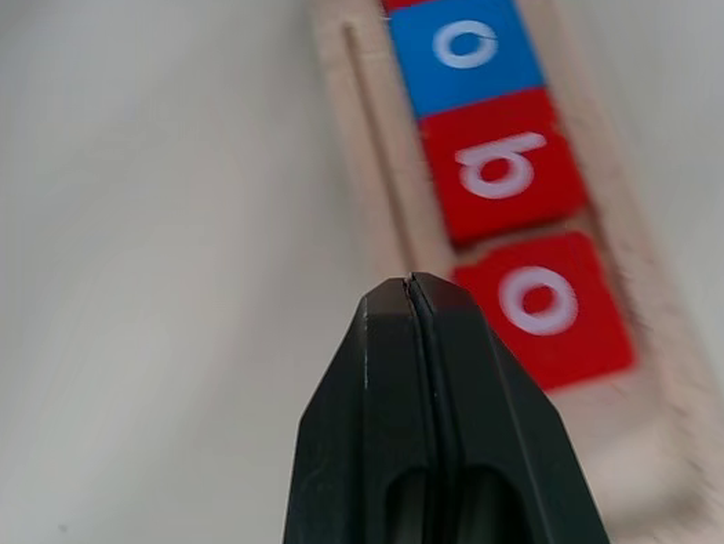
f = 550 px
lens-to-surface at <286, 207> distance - 147 mm
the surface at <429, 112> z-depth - 120 mm
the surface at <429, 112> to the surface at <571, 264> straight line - 45 mm
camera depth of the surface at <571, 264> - 107 mm
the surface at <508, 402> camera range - 64 mm
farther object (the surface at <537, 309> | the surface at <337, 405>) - the surface at <537, 309>
